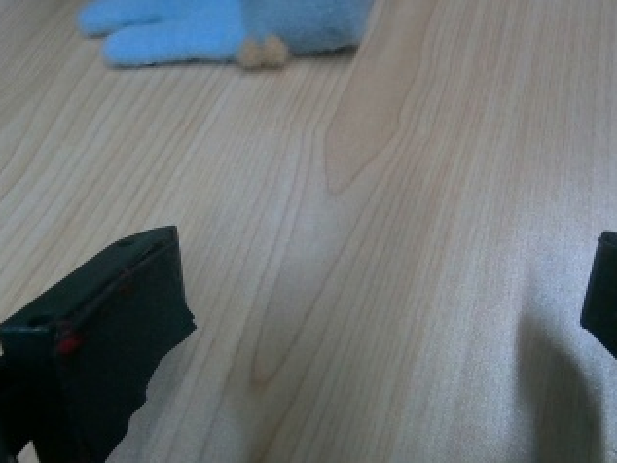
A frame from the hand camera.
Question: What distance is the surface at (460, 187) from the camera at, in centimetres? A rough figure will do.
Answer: 12

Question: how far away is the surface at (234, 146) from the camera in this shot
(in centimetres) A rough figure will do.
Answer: 15

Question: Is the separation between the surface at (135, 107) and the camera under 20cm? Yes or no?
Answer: yes

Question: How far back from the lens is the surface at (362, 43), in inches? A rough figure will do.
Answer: 6

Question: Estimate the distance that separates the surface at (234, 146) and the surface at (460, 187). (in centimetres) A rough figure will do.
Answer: 8

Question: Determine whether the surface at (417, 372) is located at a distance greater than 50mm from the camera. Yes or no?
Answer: yes

